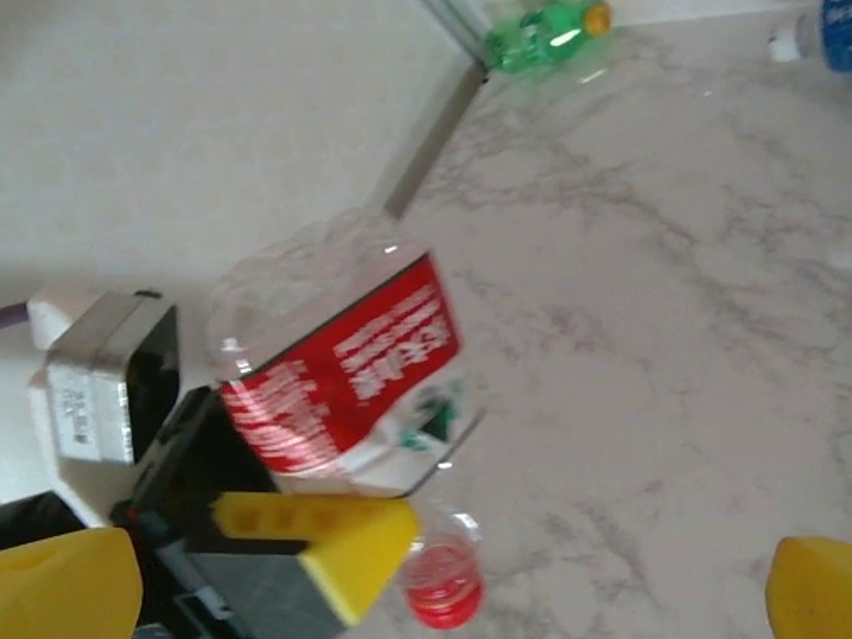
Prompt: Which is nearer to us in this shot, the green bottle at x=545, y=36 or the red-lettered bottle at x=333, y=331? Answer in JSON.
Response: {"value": "red-lettered bottle"}

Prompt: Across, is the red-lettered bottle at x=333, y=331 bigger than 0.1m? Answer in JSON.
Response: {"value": false}

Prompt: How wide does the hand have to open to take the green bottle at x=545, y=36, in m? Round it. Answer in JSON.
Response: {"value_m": 0.07}

